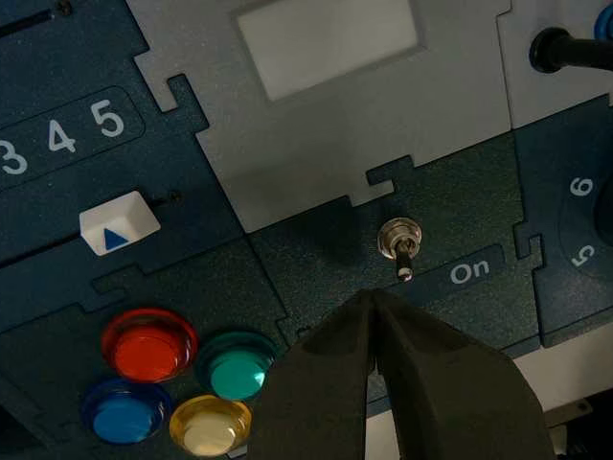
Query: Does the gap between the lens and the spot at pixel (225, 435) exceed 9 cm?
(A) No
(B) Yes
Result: B
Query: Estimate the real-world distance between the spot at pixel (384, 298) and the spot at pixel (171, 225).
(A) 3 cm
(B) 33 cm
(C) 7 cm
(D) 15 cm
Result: C
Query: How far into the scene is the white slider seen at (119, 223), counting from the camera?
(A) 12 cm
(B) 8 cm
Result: A
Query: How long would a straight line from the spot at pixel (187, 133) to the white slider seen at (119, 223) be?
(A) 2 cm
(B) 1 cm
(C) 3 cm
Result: C
